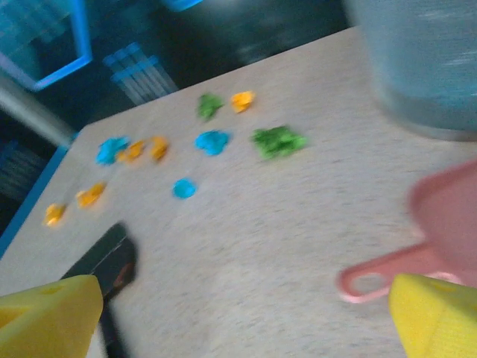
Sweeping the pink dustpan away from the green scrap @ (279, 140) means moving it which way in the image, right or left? right
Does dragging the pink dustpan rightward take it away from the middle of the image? yes
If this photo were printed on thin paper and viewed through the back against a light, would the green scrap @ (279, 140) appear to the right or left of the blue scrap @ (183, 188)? left
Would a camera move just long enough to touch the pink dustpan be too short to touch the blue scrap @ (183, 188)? yes
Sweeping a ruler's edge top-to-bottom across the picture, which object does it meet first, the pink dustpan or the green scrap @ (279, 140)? the green scrap
